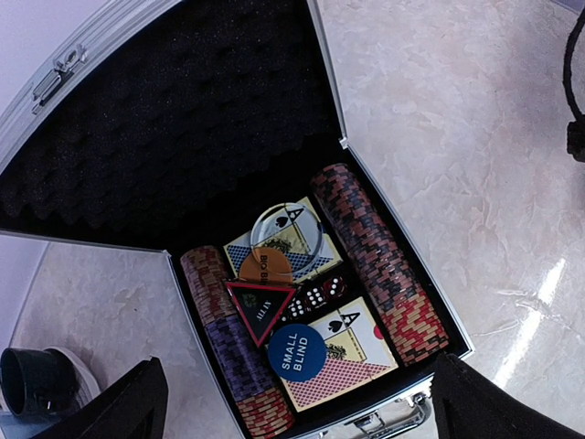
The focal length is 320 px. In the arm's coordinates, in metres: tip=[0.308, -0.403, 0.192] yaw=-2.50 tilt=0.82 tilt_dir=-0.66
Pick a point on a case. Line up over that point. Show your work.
Case: at (179, 118)
Going straight down, the gripper lands at: (352, 346)
Offset right in the image: about -0.070 m
Offset up in the image: about 0.126 m
Image right, in the arm's axes = (cos(yaw), sin(yaw)) = (cos(-2.50), sin(-2.50)) = (-0.801, -0.598)
Image up, in the arm's axes = (-sin(yaw), cos(yaw)) = (0.598, -0.801)
Move = offset right * image right + offset up * image up = -0.070 * (-0.801, -0.598) + 0.126 * (0.598, -0.801) = (0.131, -0.059) m
Goal = tip + move = (0.308, -0.403) + (0.131, -0.059) = (0.439, -0.462) m
Distance to move = sqrt(0.131^2 + (-0.059)^2) = 0.144 m
Lined up before the move (within 0.02 m)? 0.144 >= 0.02, so no
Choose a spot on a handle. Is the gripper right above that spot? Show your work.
Handle: at (419, 415)
Going straight down, the gripper lands at: (352, 346)
Offset right in the image: about 0.052 m
Offset up in the image: about -0.065 m
Image right, in the arm's axes = (cos(yaw), sin(yaw)) = (cos(-2.50), sin(-2.50)) = (-0.801, -0.598)
Image up, in the arm's axes = (-sin(yaw), cos(yaw)) = (0.598, -0.801)
Move = offset right * image right + offset up * image up = 0.052 * (-0.801, -0.598) + (-0.065) * (0.598, -0.801) = (-0.081, 0.021) m
Goal = tip + move = (0.308, -0.403) + (-0.081, 0.021) = (0.227, -0.382) m
Distance to move = sqrt((-0.081)^2 + 0.021^2) = 0.084 m
Lined up (within 0.02 m)? 0.084 >= 0.02, so no
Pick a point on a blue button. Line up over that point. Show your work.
Blue button: at (297, 349)
Going straight down, the gripper lands at: (352, 346)
Offset right in the image: about -0.043 m
Offset up in the image: about -0.001 m
Image right, in the arm's axes = (cos(yaw), sin(yaw)) = (cos(-2.50), sin(-2.50)) = (-0.801, -0.598)
Image up, in the arm's axes = (-sin(yaw), cos(yaw)) = (0.598, -0.801)
Move = offset right * image right + offset up * image up = -0.043 * (-0.801, -0.598) + (-0.001) * (0.598, -0.801) = (0.034, 0.027) m
Goal = tip + move = (0.308, -0.403) + (0.034, 0.027) = (0.342, -0.376) m
Distance to move = sqrt(0.034^2 + 0.027^2) = 0.043 m
Lined up before the move (within 0.02 m)? 0.043 >= 0.02, so no
